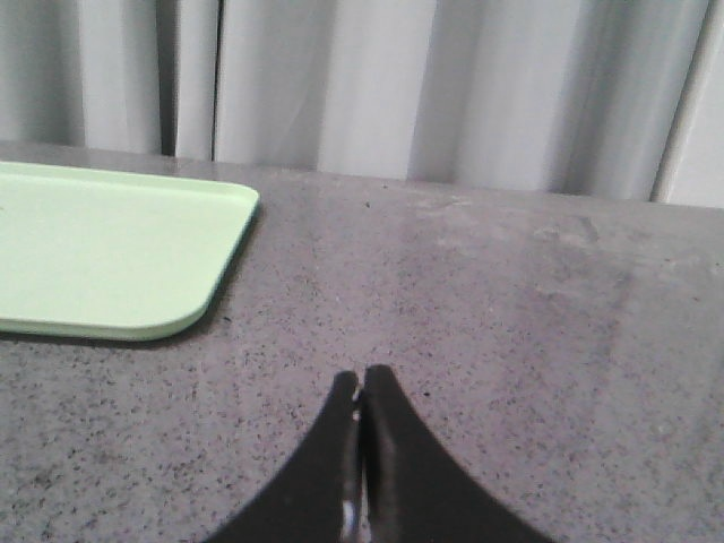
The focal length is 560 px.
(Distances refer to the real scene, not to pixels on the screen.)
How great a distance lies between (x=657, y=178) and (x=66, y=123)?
2.275 ft

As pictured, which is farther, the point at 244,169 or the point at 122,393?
the point at 244,169

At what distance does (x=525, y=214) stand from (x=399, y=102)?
18.6 cm

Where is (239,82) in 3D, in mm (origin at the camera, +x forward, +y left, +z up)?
(612, 131, 193)

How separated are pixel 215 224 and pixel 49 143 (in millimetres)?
332

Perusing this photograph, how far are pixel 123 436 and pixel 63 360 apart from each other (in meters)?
0.068

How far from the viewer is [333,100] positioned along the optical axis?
24.50 inches

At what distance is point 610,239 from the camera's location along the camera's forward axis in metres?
0.530

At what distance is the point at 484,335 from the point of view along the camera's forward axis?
339 mm

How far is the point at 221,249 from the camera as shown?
0.412 meters

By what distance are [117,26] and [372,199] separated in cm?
33.1

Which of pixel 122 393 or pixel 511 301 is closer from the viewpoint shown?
pixel 122 393

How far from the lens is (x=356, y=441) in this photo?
85 millimetres

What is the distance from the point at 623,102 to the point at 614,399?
44.5 cm

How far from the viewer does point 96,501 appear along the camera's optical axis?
0.201m

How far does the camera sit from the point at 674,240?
0.545 m

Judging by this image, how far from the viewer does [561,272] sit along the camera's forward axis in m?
0.445

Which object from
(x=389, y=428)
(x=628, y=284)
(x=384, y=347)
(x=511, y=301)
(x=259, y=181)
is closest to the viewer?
(x=389, y=428)

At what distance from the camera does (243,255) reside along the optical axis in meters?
0.415

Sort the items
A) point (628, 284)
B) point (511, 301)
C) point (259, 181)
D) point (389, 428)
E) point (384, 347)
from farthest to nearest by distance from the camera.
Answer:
1. point (259, 181)
2. point (628, 284)
3. point (511, 301)
4. point (384, 347)
5. point (389, 428)

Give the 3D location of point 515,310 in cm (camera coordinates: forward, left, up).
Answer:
(37.3, -10.5, -3.5)

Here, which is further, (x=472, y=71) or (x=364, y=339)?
(x=472, y=71)

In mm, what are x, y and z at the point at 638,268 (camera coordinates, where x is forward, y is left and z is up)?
(468, -233, -9)
